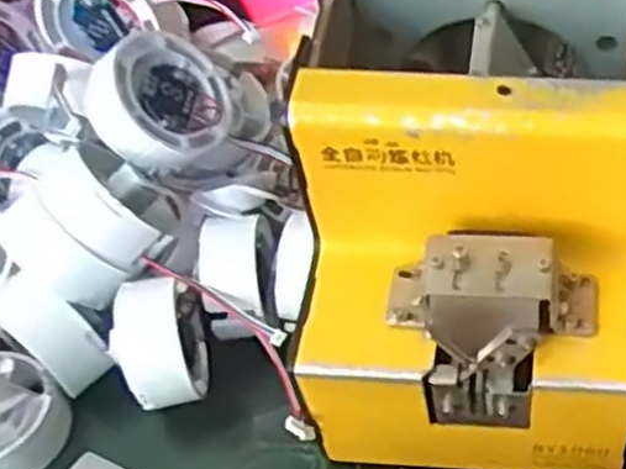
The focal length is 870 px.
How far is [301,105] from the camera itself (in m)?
0.292

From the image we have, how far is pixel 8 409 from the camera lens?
379mm

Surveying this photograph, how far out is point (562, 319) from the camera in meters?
0.290

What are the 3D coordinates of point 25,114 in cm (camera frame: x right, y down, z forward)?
(-12.8, -5.4, 44.9)

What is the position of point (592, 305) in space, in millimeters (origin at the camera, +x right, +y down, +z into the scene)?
(99, 25, 297)

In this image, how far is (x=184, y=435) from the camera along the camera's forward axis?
0.390 m

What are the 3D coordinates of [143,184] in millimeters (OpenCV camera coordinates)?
(-68, -20, 395)

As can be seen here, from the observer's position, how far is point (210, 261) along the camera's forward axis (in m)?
0.386

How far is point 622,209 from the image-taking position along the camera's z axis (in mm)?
287

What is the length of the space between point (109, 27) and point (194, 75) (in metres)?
0.052

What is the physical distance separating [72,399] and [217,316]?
2.82 inches

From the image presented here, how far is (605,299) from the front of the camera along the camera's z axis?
0.298 metres

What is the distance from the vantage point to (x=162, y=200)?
416 mm

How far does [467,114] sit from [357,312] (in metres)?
0.091

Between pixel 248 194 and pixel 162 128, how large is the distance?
46 mm

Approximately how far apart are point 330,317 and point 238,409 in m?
0.093

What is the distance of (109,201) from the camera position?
373 millimetres

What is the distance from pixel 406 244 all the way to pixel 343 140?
0.055 m
